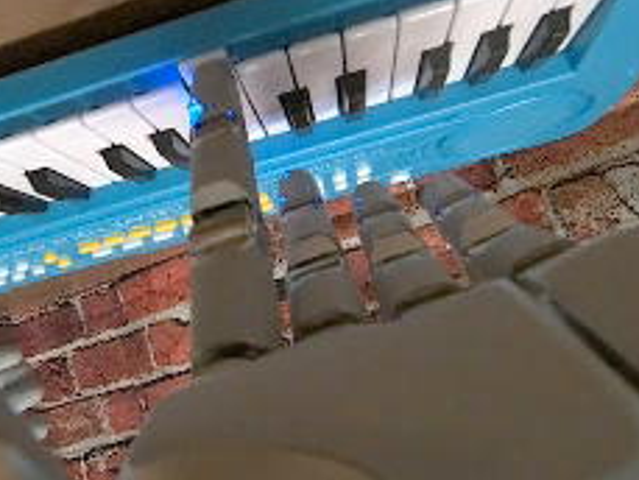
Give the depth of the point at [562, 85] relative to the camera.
Close to 0.249 meters.
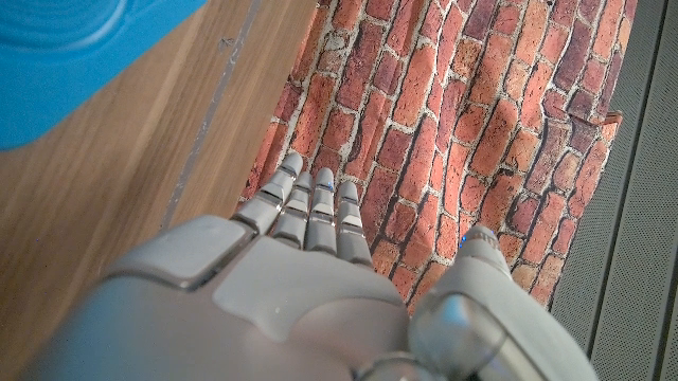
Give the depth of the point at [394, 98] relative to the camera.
Close to 0.543 meters.
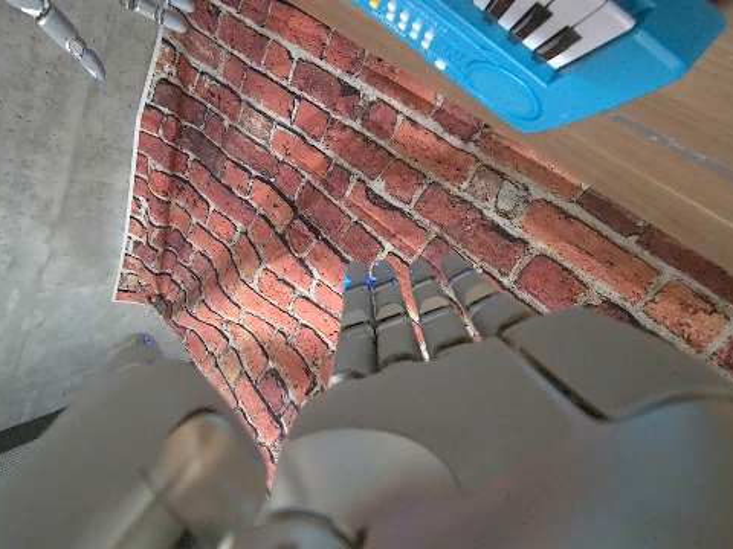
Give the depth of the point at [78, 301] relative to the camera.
Close to 1.060 meters.
